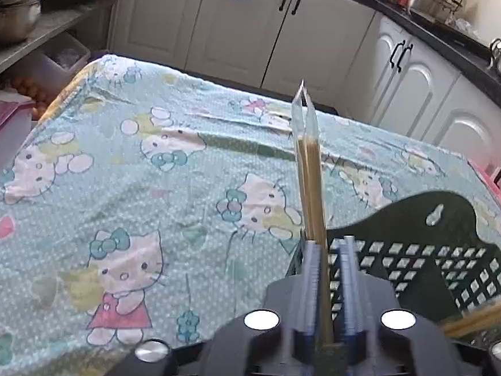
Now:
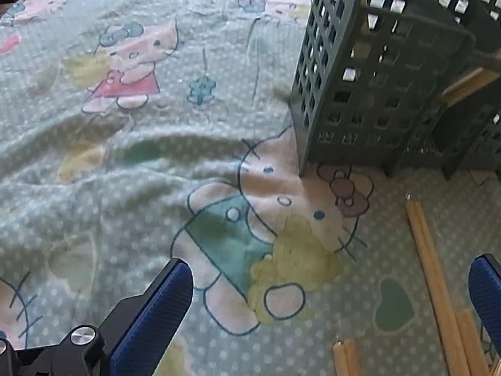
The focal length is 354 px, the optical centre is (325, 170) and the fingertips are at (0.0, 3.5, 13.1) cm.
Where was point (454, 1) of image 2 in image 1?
[412, 261]
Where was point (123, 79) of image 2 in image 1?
[118, 308]
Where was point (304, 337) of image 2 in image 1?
out of view
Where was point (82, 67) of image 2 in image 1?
[78, 282]
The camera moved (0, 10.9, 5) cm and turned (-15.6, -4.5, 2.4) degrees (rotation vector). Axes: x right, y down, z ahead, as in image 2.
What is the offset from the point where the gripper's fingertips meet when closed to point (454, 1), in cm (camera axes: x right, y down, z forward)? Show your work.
In image 1: (412, 261)
Lens distortion: too large to triangulate
Estimated depth ≈ 20.7 cm
Right of the camera ≈ 8.7 cm
Down from the camera ≈ -11.4 cm
Offset = (right, down, depth) - fingertips = (8.7, -11.4, 20.7) - (0.0, 3.5, 13.1) = (8.7, -14.9, 7.6) cm
Would closing now pinch that exact spot? no
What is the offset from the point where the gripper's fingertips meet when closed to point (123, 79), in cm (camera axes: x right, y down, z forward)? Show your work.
In image 1: (118, 308)
Lens distortion: too large to triangulate
Estimated depth ≈ 20.9 cm
Right of the camera ≈ -13.9 cm
Down from the camera ≈ -6.2 cm
Offset = (right, down, depth) - fingertips = (-13.9, -6.2, 20.9) - (0.0, 3.5, 13.1) = (-13.9, -9.7, 7.8) cm
Would closing now pinch that exact spot? no
